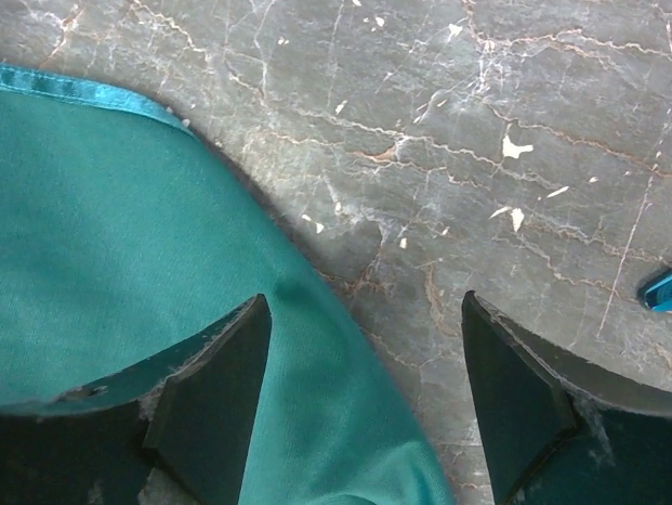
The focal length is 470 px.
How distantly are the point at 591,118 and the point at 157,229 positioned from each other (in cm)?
16.2

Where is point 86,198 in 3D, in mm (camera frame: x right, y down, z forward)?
(-92, -20, 179)

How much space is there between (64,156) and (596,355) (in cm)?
21.2

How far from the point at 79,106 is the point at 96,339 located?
0.087 metres

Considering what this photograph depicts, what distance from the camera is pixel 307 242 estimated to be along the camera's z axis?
17.4 cm

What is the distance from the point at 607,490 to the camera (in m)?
0.059

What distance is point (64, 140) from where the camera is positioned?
17.7 cm

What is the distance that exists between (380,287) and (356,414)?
5.0cm

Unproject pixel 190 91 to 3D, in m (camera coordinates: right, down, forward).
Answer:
(-0.051, -0.057, 0.170)

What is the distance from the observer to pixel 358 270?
174 millimetres

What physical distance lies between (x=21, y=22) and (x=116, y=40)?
34 mm

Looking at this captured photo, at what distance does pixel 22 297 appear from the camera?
0.614ft

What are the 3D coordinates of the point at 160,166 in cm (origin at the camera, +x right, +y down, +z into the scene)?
(-6.3, -3.1, 17.5)

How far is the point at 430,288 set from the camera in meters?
0.173

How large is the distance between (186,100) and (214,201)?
0.121 ft

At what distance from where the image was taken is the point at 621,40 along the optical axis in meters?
0.155

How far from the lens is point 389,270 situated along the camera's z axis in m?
0.173

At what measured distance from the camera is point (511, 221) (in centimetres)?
16.7
